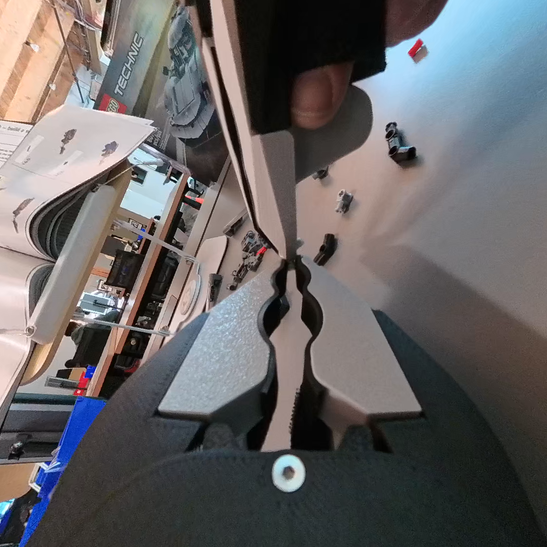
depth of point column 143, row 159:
439 centimeters
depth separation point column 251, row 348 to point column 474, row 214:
4 centimeters
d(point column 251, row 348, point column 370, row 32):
11 centimeters
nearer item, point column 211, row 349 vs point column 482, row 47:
point column 211, row 349
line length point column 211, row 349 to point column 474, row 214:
12 centimeters
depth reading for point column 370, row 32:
9 centimeters
